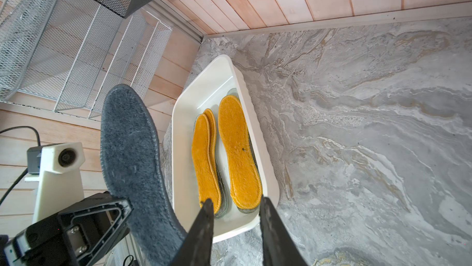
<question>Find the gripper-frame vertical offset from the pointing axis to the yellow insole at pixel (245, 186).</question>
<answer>17.6 cm down</answer>
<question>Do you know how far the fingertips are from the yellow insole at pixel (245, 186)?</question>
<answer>approximately 24.3 cm</answer>
